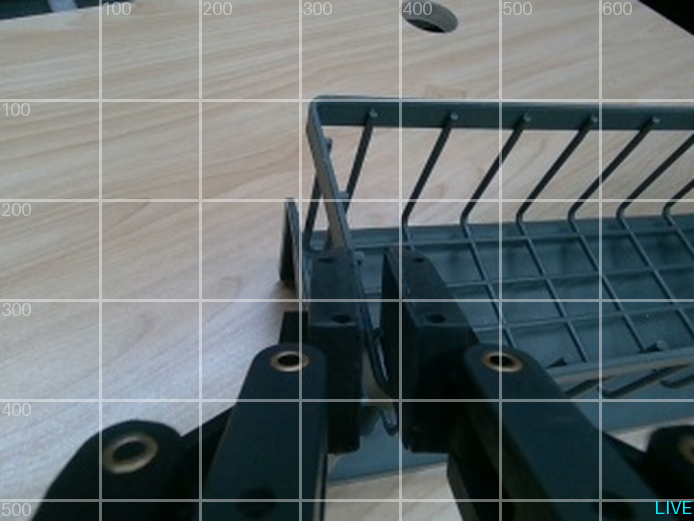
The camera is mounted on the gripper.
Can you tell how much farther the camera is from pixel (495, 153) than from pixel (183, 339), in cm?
About 11.2 centimeters.
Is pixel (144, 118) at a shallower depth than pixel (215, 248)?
Nope.
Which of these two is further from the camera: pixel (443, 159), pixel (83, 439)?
Pixel (443, 159).
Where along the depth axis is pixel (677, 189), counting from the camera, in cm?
About 32.5 centimeters.
